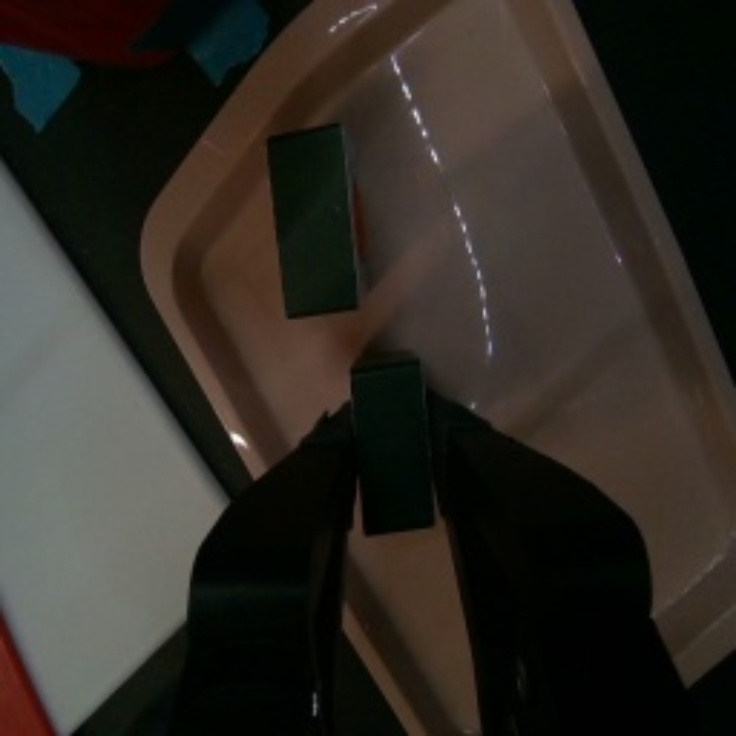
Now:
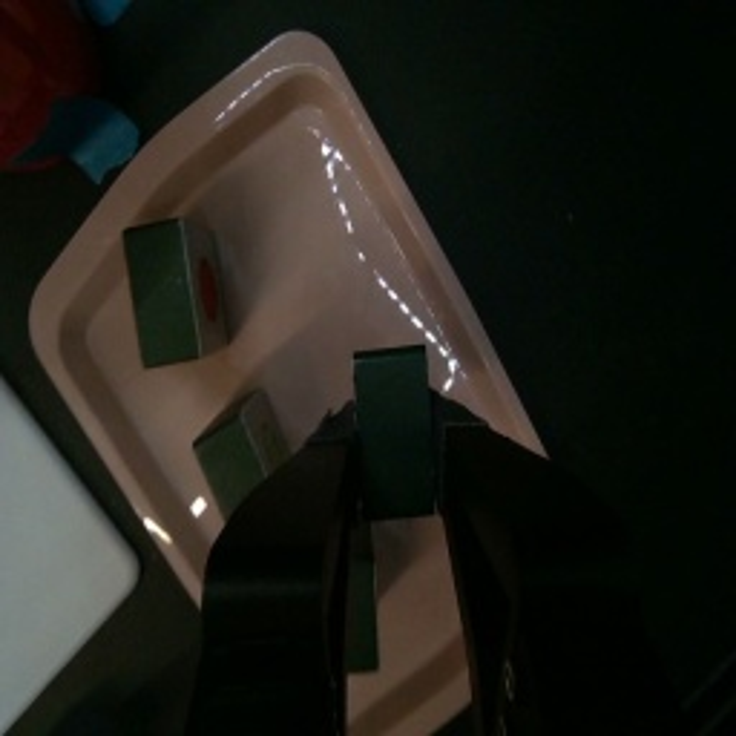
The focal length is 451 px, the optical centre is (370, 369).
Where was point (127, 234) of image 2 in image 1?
[272, 143]
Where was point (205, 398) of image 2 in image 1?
[336, 355]
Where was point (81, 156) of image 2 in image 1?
[200, 50]
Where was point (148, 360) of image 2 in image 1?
[290, 308]
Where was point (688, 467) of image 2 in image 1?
out of view
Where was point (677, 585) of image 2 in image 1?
out of view
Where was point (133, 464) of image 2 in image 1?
[252, 428]
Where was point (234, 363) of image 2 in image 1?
[373, 315]
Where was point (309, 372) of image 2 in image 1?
[463, 331]
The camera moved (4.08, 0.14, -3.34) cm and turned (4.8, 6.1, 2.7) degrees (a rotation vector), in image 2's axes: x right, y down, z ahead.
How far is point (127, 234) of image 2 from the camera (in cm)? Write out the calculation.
Match in image 1: (272, 143)
Lens distortion: small, but non-square pixels can throw off triangulation
Depth by eye ≈ 14.4 cm
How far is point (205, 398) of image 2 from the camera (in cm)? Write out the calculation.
Match in image 1: (336, 355)
Lens distortion: small
Without the rotation = (336, 355) rotated by (-4.8, -6.1, -2.7) degrees = (287, 396)
Disparity in x = 287 - 205 = 82 px
Pixels from centre = 287 - 370 = -83 px
Depth = (focal length × move right - pixels from centre × move ahead) / disparity = (451 × 4.08 - (-83) × (-3.34)) / 82 = (1840.08 - 277.22) / 82 = 1562.86 / 82 = 19.1 cm
